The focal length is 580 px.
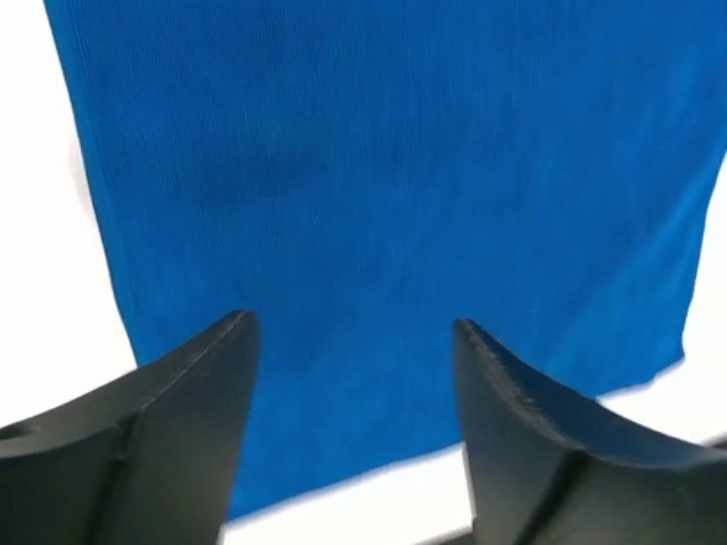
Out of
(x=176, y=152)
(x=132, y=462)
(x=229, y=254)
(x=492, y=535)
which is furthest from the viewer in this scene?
(x=229, y=254)

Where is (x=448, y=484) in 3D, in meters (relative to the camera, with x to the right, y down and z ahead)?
(0.050, 0.124, 0.339)

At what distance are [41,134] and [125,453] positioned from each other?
160 millimetres

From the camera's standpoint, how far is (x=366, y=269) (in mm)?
256

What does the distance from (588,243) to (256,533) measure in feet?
0.749

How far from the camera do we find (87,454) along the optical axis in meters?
0.065

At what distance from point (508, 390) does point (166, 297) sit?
169mm

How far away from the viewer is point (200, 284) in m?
0.231

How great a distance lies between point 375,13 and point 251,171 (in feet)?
0.245

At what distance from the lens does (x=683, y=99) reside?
0.278 m

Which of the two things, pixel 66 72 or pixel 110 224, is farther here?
pixel 110 224

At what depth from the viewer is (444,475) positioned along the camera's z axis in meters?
0.334

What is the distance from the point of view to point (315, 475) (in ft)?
0.971

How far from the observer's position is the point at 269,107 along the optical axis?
213 millimetres

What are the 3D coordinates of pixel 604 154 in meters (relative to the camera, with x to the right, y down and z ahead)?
(0.116, -0.057, 0.275)

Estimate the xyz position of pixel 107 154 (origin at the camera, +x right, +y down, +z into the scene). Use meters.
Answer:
(-0.089, -0.041, 0.201)

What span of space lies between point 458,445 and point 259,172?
19.8cm

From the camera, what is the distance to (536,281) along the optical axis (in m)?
0.295

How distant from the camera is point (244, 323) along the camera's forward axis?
137 millimetres

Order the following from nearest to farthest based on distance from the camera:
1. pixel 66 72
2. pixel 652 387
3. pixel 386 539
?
1. pixel 66 72
2. pixel 386 539
3. pixel 652 387

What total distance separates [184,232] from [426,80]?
11.3 cm

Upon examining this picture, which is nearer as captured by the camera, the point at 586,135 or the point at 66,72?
the point at 66,72

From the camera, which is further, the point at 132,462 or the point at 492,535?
the point at 492,535
